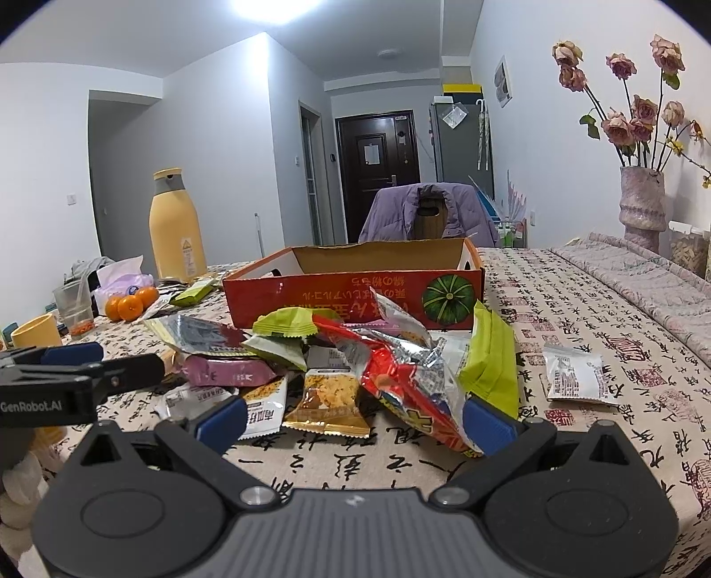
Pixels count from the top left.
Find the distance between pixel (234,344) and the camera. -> It's about 29.1 cm away.
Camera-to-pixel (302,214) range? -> I'd estimate 342.1 cm.
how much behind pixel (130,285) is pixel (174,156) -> Looks like 217.4 cm.
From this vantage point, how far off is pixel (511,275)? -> Roughly 55.8 cm.
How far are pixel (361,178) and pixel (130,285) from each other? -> About 459.3 cm.
